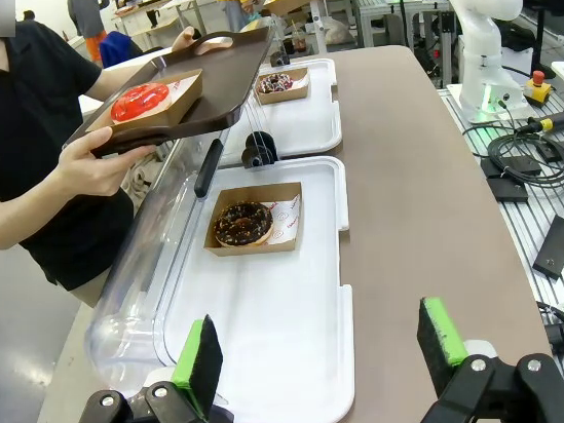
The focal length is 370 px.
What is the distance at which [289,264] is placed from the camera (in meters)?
0.528

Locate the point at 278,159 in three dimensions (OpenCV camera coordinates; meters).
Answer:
(-0.006, -0.097, 0.696)

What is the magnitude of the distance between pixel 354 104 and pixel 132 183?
1.211m

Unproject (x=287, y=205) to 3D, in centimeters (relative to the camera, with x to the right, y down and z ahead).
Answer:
(0.8, -0.9, 60.6)

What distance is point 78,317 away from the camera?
1628mm

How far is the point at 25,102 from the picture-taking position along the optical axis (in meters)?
0.537

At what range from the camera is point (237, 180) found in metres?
0.674

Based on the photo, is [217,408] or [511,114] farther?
[511,114]

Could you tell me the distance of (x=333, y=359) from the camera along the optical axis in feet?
1.345

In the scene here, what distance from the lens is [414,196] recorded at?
57.9 cm

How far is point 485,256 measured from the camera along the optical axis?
467mm

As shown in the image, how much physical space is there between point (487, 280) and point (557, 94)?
901mm

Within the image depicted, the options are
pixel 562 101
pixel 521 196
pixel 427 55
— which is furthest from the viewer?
pixel 427 55

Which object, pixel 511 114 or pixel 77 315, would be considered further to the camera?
pixel 77 315

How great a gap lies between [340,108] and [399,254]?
0.430 metres

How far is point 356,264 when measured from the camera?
0.510 meters

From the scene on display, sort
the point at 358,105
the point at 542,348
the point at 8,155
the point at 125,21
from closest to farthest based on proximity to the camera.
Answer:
the point at 542,348 < the point at 8,155 < the point at 358,105 < the point at 125,21

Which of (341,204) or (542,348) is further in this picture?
(341,204)

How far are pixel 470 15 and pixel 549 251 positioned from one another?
63.7cm

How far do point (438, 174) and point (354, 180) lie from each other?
14.7 centimetres

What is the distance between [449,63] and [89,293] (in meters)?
2.391

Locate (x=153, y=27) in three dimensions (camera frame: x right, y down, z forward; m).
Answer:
(-1.414, -2.024, 3.591)

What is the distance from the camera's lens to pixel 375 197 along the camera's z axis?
595 millimetres
